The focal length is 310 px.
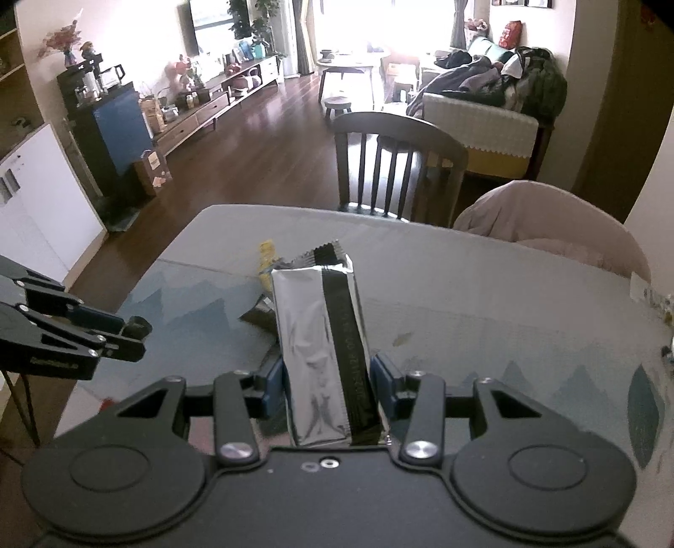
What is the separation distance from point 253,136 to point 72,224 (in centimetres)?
175.9

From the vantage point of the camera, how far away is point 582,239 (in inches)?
21.75

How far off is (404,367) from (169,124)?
8.952 ft

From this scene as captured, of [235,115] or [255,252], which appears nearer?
[255,252]

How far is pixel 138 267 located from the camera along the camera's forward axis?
1.593 meters

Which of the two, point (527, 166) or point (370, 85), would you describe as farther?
point (370, 85)

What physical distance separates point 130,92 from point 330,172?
5.337 ft

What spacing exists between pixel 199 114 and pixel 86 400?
280.1 centimetres

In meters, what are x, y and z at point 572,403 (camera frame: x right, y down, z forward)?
(0.347, 0.164, 0.333)

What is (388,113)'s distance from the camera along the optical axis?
0.851 meters

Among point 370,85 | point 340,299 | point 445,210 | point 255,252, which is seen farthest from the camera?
point 370,85

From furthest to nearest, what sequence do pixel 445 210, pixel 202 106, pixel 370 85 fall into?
pixel 370 85
pixel 202 106
pixel 445 210

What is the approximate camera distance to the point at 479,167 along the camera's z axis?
167.0 centimetres

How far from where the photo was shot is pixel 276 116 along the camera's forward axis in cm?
285.0

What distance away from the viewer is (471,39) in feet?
9.740

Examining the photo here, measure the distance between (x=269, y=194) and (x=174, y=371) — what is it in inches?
68.12

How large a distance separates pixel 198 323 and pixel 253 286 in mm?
108

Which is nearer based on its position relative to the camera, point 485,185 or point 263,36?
point 485,185

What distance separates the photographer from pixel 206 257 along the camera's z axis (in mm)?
544

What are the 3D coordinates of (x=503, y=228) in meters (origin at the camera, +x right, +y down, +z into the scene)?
(0.427, -0.154, 0.694)

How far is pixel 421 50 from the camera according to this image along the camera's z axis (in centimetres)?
340.6

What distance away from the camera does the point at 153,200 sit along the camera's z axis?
6.582 feet

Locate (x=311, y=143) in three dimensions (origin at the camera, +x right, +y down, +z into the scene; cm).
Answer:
(-17.9, -121.4, 240.4)
